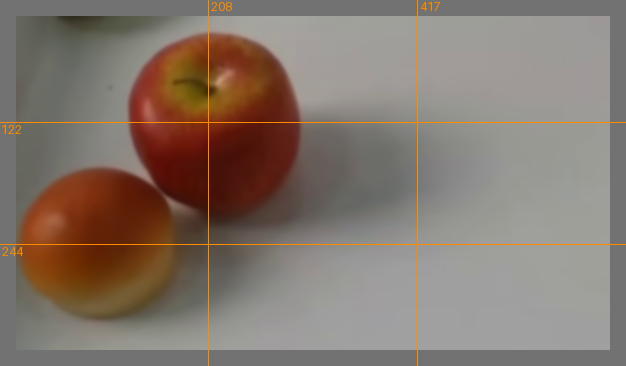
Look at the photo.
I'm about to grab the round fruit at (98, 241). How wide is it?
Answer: About 65 mm.
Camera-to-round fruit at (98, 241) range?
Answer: About 416 mm.
